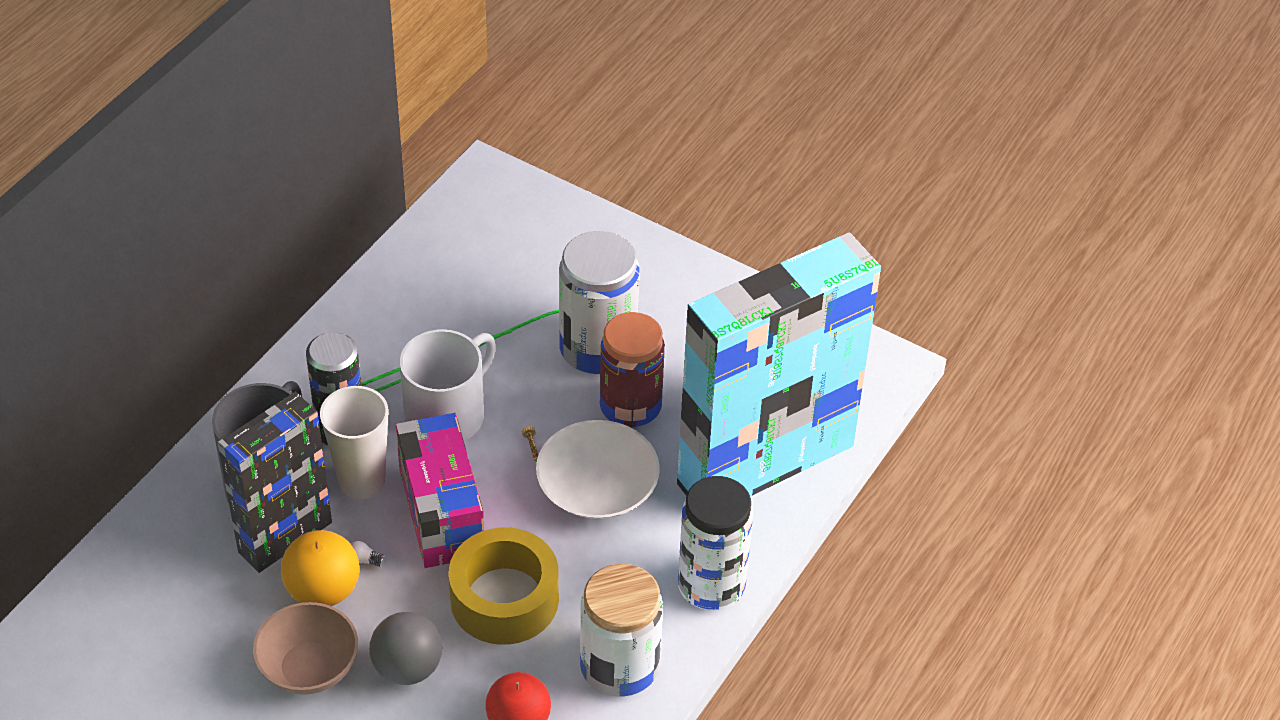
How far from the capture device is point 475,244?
2.624 meters

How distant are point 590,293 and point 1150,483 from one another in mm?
1292

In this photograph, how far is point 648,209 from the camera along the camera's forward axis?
146.46 inches

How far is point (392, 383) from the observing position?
248.0 centimetres

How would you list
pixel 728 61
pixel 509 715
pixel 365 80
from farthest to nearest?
pixel 728 61 → pixel 365 80 → pixel 509 715

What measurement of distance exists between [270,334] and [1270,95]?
1.979m

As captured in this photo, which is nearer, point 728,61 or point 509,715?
point 509,715

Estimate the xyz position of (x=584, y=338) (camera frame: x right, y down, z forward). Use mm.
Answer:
(-60, -23, 2452)

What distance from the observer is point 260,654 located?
222.0cm

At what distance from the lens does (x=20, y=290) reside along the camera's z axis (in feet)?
7.482

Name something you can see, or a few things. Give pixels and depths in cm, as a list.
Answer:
- box [275,480]: 223.9 cm
- bowl [305,647]: 225.5 cm

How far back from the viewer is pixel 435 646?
2.203m

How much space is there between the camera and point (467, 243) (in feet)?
8.612

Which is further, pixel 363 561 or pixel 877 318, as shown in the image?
pixel 877 318

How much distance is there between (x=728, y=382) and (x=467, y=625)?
1.170ft

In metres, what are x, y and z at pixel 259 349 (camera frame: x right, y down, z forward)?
(-0.461, -0.013, 2.760)

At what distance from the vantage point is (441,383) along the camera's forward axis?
2480 mm

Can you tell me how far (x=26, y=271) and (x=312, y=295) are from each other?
58.1 cm
